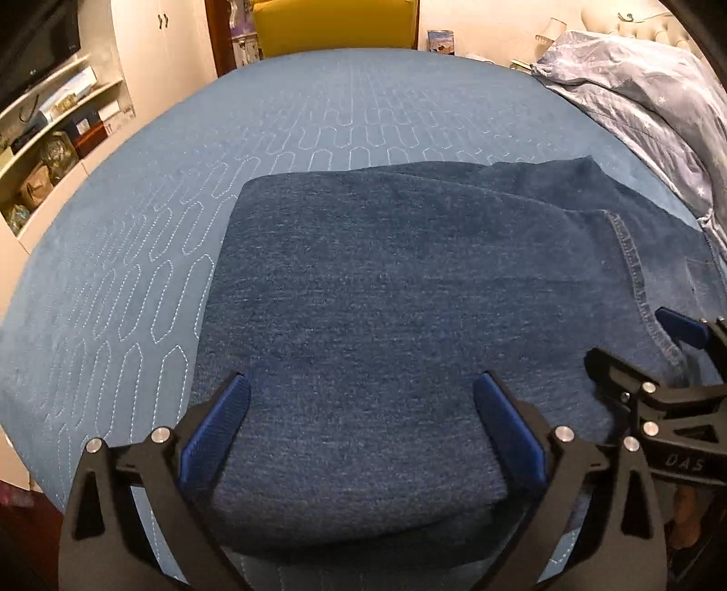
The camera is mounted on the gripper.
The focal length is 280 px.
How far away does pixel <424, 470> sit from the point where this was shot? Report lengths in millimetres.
78 mm from the camera.
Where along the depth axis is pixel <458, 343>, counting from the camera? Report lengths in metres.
About 0.106 m from the camera.
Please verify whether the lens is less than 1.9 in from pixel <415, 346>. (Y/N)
N
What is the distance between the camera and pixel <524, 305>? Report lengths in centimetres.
11.5 cm from the camera.
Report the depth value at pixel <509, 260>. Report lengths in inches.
It's 5.1 in away.
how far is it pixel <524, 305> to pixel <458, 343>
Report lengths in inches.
Just about 1.6 in.
